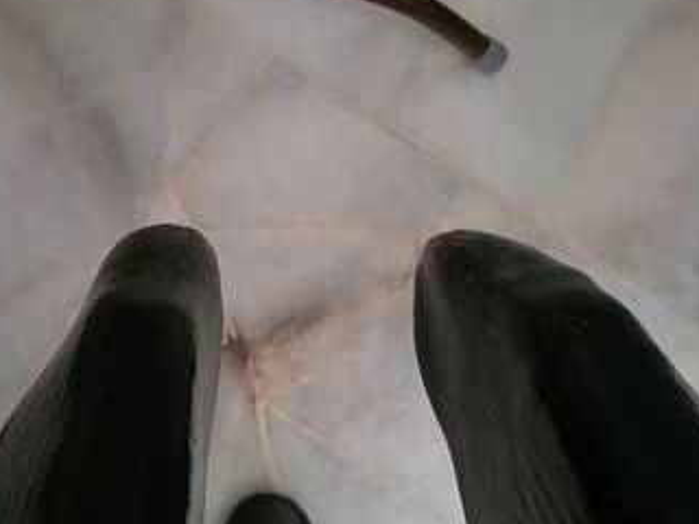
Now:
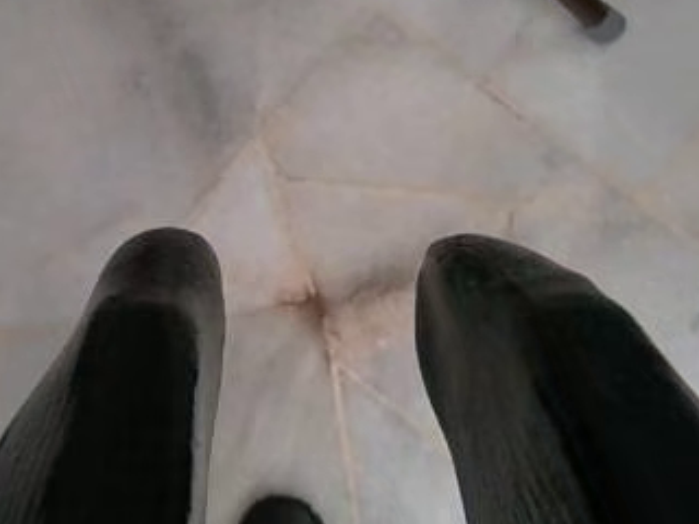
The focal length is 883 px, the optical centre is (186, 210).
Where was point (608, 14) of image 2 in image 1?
[490, 45]
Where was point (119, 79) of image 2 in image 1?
[30, 141]
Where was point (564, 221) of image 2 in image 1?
hidden
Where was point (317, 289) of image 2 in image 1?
[238, 332]
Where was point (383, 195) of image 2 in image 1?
[294, 234]
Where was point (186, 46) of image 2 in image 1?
[94, 104]
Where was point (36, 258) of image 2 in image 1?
out of view
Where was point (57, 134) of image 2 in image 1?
out of view
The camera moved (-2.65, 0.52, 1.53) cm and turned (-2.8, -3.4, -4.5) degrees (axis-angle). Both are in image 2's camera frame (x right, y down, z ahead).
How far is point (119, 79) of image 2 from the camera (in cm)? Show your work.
In image 1: (30, 141)
Lens distortion: small
With the camera's turn undone = (30, 141) rotated by (2.8, 3.4, 4.5) degrees = (90, 88)
Shift in x = 90 − 119 = -29 px
Pixels from centre = 90 − 186 = -96 px
Depth = (focal length × move right − pixels from centre × move ahead) / shift = (883 × (-2.65) − (-96) × 1.53) / (-29) = (-2339.95 − (-146.88)) / (-29) = -2193.07 / (-29) = 75.6 cm
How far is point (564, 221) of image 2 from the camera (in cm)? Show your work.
In image 1: hidden, so can't triangulate
Depth by eye ≈ 67.4 cm
